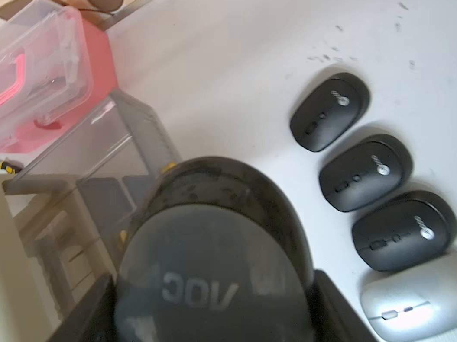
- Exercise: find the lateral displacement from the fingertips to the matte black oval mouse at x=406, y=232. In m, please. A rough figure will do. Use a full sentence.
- The left-right offset of the matte black oval mouse at x=406, y=232 with respect to the end effector is 0.20 m right.
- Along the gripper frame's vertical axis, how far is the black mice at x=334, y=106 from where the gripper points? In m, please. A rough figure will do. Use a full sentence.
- For the arm to point straight at the black mice at x=334, y=106, its up/down shift in the tool frame is 0.04 m down.
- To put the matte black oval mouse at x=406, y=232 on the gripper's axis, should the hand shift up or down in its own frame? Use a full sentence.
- In the gripper frame, pointing straight at the matte black oval mouse at x=406, y=232 requires the gripper to move down.
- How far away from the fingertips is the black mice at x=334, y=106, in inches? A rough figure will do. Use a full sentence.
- The Euclidean distance from the gripper fingertips to the black mice at x=334, y=106 is 11 in.
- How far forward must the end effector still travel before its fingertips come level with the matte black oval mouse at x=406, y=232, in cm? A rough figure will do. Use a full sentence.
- The remaining forward travel before the fingers are even with the matte black oval mouse at x=406, y=232 is 15 cm.
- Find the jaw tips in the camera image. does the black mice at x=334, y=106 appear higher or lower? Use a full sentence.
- In the camera image, the black mice at x=334, y=106 appears higher than the jaw tips.
